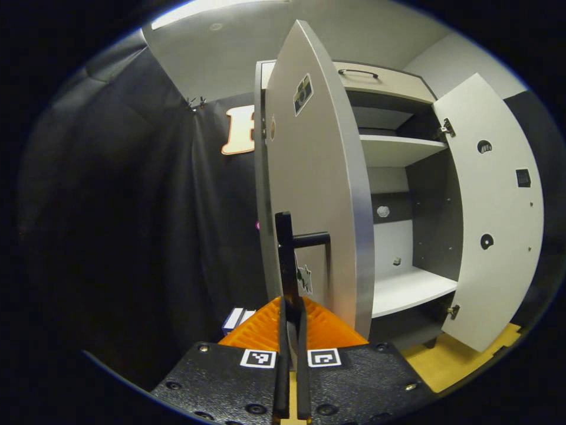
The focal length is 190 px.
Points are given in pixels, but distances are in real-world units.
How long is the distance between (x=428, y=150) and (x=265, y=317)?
1.910 feet

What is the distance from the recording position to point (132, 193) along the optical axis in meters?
0.402

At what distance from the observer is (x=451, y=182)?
1.151ft

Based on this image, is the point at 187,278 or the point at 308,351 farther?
the point at 187,278

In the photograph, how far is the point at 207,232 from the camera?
30.95 inches

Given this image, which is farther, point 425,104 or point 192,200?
point 192,200

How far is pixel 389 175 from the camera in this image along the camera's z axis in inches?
23.71

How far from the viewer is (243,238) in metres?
0.781

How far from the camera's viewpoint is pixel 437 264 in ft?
1.430

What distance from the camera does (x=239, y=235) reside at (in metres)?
0.781

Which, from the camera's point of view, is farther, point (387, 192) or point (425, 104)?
point (387, 192)

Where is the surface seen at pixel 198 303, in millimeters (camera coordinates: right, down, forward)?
(-359, 428, 646)

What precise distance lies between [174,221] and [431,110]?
0.972 m

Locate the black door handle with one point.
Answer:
[293, 254]

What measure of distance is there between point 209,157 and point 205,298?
0.727 metres

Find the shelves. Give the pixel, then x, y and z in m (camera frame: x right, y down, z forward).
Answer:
(411, 289), at (0.362, 0.247, 0.400)

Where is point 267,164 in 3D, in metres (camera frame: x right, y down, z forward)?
(-0.028, -0.096, 0.325)

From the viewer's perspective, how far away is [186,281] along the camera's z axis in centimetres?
62.6

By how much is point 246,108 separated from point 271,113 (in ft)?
2.131
